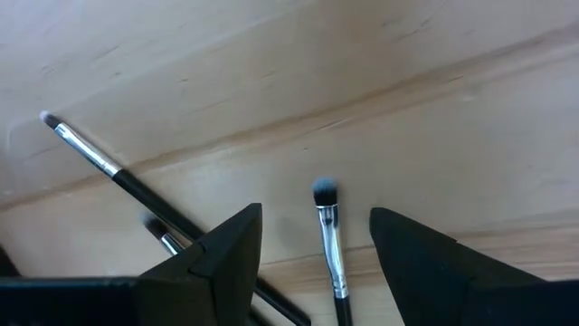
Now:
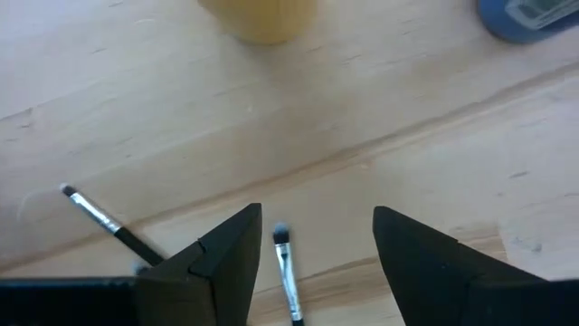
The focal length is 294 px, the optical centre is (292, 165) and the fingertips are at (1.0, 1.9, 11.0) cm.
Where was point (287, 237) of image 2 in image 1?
[335, 197]
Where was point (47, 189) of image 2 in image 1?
[28, 119]
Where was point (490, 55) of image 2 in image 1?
out of view
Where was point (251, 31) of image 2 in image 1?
out of view
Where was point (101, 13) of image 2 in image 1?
out of view
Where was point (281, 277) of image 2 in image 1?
[324, 245]
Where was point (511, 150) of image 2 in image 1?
out of view
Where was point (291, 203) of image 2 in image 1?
[341, 151]
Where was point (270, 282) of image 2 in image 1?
[309, 249]
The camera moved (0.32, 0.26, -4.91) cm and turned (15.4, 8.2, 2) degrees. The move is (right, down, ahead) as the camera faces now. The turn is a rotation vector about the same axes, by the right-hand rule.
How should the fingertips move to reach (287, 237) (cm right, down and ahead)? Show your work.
Match in image 1: (335, 197)
Lens distortion: small
With the camera's turn undone = (335, 197) rotated by (-15.4, -8.2, -2) degrees = (296, 280)
Parallax in y = 280 − 237 = 43 px
Pixels from centre = 280 − 165 = 115 px
Depth = (focal length × move down − pixels from centre × move ahead) ÷ parallax = (294 × 0.26 − 115 × (-4.91)) ÷ 43 = (76.44 − (-564.65)) ÷ 43 = 641.09 ÷ 43 = 14.9 cm
Right of the camera = (x − centre x) × depth ÷ focal length = (287 − 292) × 14.9 ÷ 294 = -0.3 cm
Down from the camera = (y − centre y) × depth ÷ focal length = (237 − 165) × 14.9 ÷ 294 = 3.6 cm
From the fingertips = (right, down, depth) − fingertips = (-0.3, 3.6, 14.9) − (1.0, 1.9, 11.0) = (-1.3, 1.7, 3.9) cm
Between the fingers? no
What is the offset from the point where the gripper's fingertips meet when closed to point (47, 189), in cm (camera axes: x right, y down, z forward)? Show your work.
Match in image 1: (28, 119)
Lens distortion: small
With the camera's turn undone = (28, 119) rotated by (-15.4, -8.2, -2) degrees = (-59, 209)
Parallax in x = -59 − 47 = -106 px
Pixels from centre = -59 − 292 = -351 px
Depth = (focal length × move right − pixels from centre × move ahead) ÷ parallax = (294 × 0.32 − (-351) × (-4.91)) ÷ (-106) = (94.08 − 1723.41) ÷ (-106) = -1629.33 ÷ (-106) = 15.4 cm
Right of the camera ≈ -13.0 cm
Down from the camera ≈ 1.3 cm
From the fingertips = (right, down, depth) − fingertips = (-13.0, 1.3, 15.4) − (1.0, 1.9, 11.0) = (-14.0, -0.6, 4.4) cm
Between the fingers? no
